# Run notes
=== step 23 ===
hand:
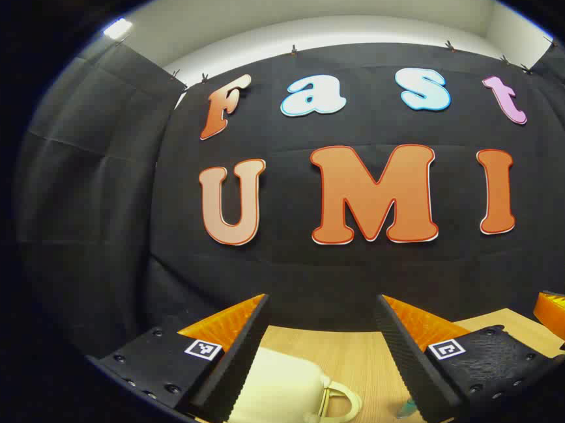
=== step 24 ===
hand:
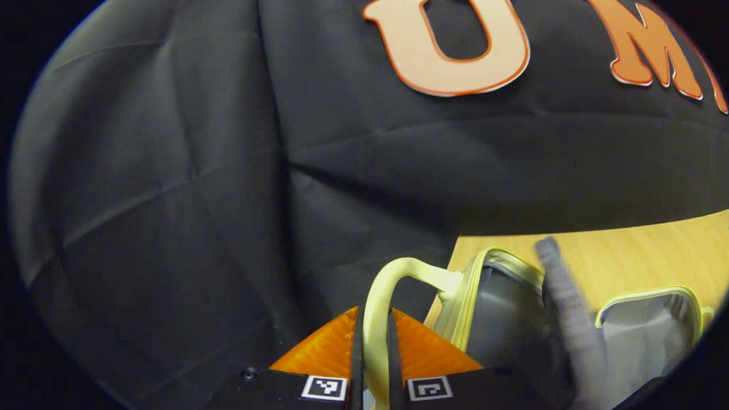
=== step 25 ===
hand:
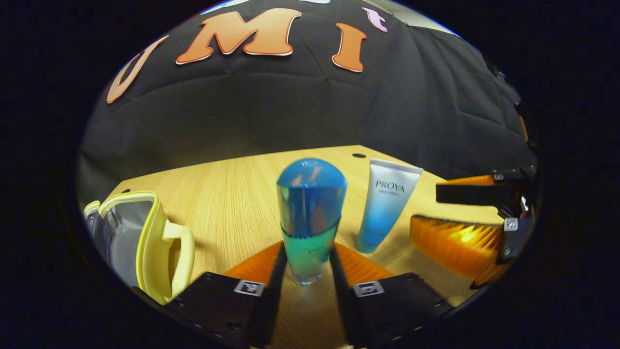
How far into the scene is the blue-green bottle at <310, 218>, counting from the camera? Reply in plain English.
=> In camera coordinates, the blue-green bottle at <310, 218> has a depth of 8.3 cm.
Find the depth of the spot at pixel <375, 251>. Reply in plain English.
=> The estimated depth of the spot at pixel <375, 251> from the camera is 17.4 cm.
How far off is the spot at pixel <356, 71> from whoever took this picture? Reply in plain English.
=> The range from the camera to the spot at pixel <356, 71> is 45.1 cm.
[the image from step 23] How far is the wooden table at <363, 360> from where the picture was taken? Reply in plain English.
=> Along the camera's viewing axis, the wooden table at <363, 360> is 41.9 cm out.
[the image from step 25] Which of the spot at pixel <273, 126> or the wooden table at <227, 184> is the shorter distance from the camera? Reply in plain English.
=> Looking at the spot at pixel <273, 126> and the wooden table at <227, 184>, the camera sits closer to the wooden table at <227, 184>.
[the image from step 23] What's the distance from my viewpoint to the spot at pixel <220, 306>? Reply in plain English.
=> The distance between the camera and the spot at pixel <220, 306> comes out to 77.2 cm.
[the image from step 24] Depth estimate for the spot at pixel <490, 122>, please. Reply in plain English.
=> The z-distance from the camera to the spot at pixel <490, 122> is 42.1 cm.
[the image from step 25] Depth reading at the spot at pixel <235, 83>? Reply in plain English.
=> As far as I can tell, the spot at pixel <235, 83> is 34.4 cm from the camera.
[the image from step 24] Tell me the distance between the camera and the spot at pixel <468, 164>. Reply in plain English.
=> The range from the camera to the spot at pixel <468, 164> is 49.0 cm.
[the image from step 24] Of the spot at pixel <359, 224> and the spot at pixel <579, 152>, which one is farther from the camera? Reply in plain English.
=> From the camera's viewpoint, the farther of the spot at pixel <579, 152> and the spot at pixel <359, 224> is the spot at pixel <359, 224>.
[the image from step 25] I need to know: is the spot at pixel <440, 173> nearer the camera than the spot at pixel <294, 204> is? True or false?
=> false
